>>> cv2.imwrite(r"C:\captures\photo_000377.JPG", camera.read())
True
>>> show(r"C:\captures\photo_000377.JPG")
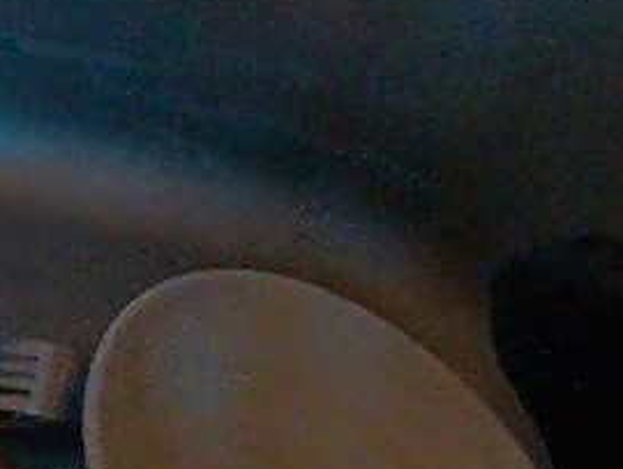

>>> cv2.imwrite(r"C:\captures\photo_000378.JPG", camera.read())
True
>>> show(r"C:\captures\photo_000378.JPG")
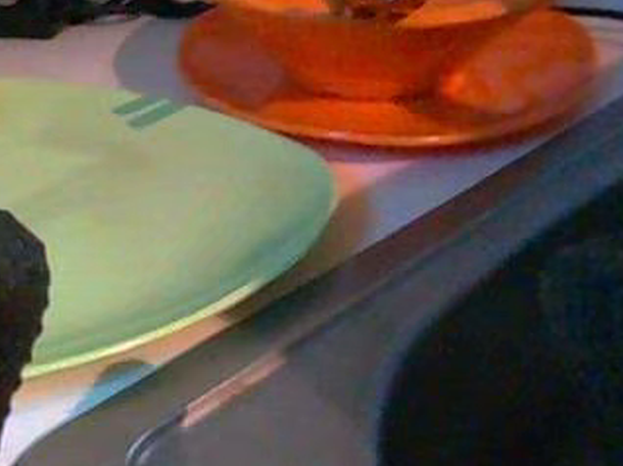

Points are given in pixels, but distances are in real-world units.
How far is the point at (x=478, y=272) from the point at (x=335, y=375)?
7.7 centimeters
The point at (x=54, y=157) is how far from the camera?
33.6 centimeters
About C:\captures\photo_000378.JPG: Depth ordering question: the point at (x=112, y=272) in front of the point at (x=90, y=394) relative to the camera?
no
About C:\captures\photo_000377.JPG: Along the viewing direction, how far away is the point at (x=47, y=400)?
28.9 centimeters
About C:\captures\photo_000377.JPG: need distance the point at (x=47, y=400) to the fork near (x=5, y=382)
1.5 centimeters
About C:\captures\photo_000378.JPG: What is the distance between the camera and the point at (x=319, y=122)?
35.2 centimeters
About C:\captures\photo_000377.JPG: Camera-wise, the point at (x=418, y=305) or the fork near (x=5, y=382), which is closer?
the fork near (x=5, y=382)
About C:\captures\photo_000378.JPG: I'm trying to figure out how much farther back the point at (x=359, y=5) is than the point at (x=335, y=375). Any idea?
9.2 centimeters
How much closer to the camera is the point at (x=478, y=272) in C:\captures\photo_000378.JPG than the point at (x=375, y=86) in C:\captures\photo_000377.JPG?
5.8 centimeters
